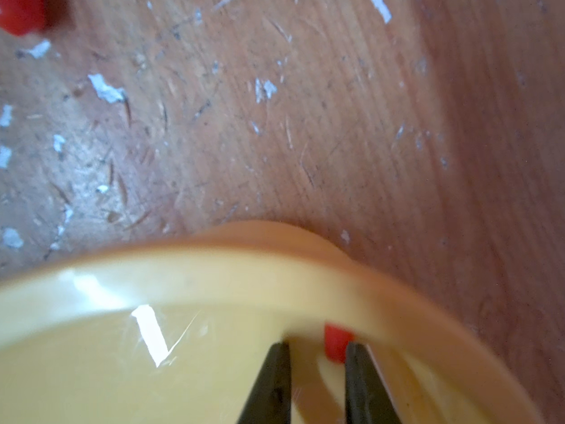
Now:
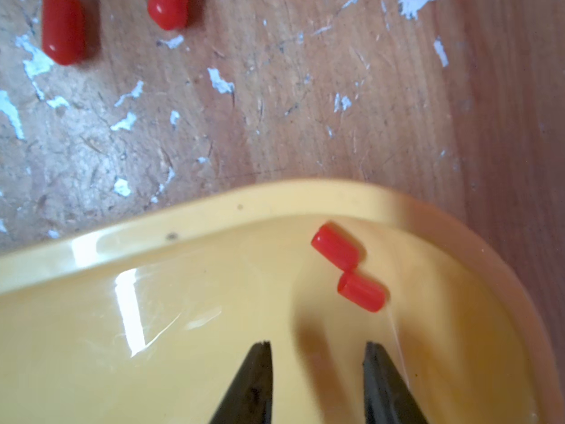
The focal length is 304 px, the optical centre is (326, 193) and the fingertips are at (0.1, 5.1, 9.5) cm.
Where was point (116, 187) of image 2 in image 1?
[5, 239]
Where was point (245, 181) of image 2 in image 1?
[162, 205]
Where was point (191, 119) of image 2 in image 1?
[80, 142]
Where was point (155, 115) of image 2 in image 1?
[35, 144]
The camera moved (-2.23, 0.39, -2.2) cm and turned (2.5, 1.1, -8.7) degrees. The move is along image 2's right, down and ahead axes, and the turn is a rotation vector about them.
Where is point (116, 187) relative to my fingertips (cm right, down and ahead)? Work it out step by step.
In image 1: (5, 239)
Lens distortion: small
With the camera's turn undone = (5, 239) rotated by (-2.5, -1.1, 8.7) degrees = (-13, 203)
Parallax in x = -13 - 116 = -129 px
Pixels from centre = -13 - 326 = -339 px
Depth = (focal length · move right - pixels from centre · move ahead) / parallax = (304 · (-2.23) - (-339) · (-2.2)) / (-129) = (-677.92 - 745.8) / (-129) = -1423.72 / (-129) = 11.0 cm
Right of the camera = (x - centre x) · depth / focal length = (116 - 326) · 11.0 / 304 = -7.6 cm
Down from the camera = (y - centre y) · depth / focal length = (187 - 193) · 11.0 / 304 = -0.2 cm
Offset = (right, down, depth) - fingertips = (-7.6, -0.2, 11.0) - (0.1, 5.1, 9.5) = (-7.7, -5.3, 1.5) cm
Is that point where the fingertips would close? no
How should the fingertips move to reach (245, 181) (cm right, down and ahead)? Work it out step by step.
In image 1: (162, 205)
Lens distortion: small
With the camera's turn undone = (162, 205) rotated by (-2.5, -1.1, 8.7) degrees = (153, 193)
Parallax in x = 153 - 245 = -92 px
Pixels from centre = 153 - 326 = -173 px
Depth = (focal length · move right - pixels from centre · move ahead) / parallax = (304 · (-2.23) - (-173) · (-2.2)) / (-92) = (-677.92 - 380.6) / (-92) = -1058.52 / (-92) = 11.5 cm
Right of the camera = (x - centre x) · depth / focal length = (245 - 326) · 11.5 / 304 = -3.1 cm
Down from the camera = (y - centre y) · depth / focal length = (181 - 193) · 11.5 / 304 = -0.5 cm
Offset = (right, down, depth) - fingertips = (-3.1, -0.5, 11.5) - (0.1, 5.1, 9.5) = (-3.2, -5.6, 2.0) cm
Is that point where the fingertips would close? no
